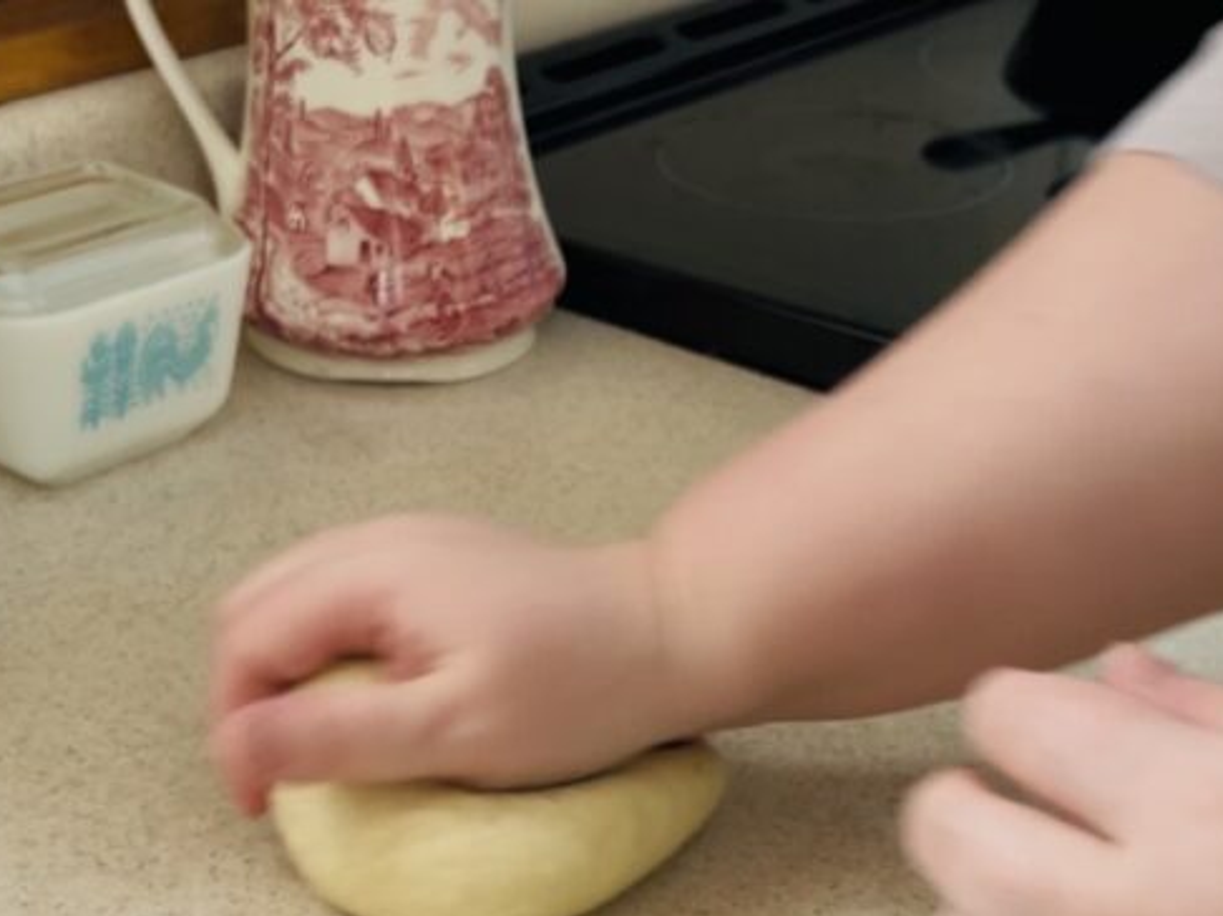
Measured in 3D, the distance from the dough ball at (x=494, y=844) to the bowl lid at (x=56, y=240) is 34.1 centimetres.
